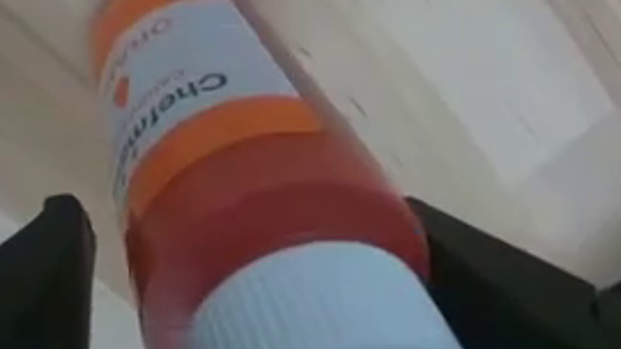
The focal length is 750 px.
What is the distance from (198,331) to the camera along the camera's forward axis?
7.1cm

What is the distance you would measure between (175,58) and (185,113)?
0.66 inches

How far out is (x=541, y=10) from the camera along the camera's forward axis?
175mm

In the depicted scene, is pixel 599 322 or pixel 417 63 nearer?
pixel 599 322

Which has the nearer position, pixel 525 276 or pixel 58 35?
pixel 525 276

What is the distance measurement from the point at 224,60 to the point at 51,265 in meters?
0.036

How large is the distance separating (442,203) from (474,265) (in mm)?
111

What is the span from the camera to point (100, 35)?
0.133m

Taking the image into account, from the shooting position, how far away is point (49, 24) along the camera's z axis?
13.7cm

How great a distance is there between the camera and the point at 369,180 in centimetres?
8.2

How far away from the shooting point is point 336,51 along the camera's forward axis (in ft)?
0.534

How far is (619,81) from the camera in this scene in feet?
0.635

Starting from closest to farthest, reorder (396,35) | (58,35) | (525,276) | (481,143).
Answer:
1. (525,276)
2. (58,35)
3. (396,35)
4. (481,143)

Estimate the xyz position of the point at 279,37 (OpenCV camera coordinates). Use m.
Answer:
(-0.007, -0.029, 0.156)

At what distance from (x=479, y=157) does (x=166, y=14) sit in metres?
0.100

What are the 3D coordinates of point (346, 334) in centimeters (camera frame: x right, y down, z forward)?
(0.2, 1.3, 6.5)

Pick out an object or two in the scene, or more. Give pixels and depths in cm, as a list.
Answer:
- upright orange bottle (224, 171): 7.8 cm

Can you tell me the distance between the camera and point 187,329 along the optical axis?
74 mm
